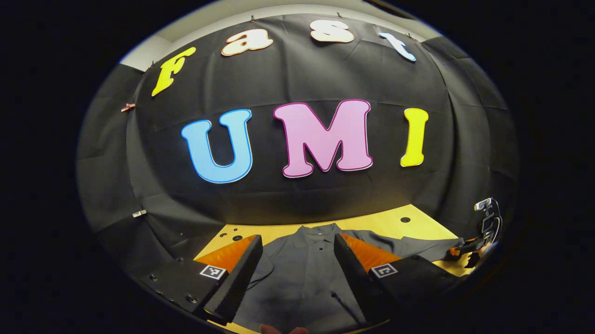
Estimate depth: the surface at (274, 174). 587 millimeters
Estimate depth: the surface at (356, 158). 549 millimeters
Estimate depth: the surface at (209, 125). 504 millimeters
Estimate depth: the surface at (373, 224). 609 millimeters
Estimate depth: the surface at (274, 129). 527 millimeters
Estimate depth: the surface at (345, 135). 519 millimeters
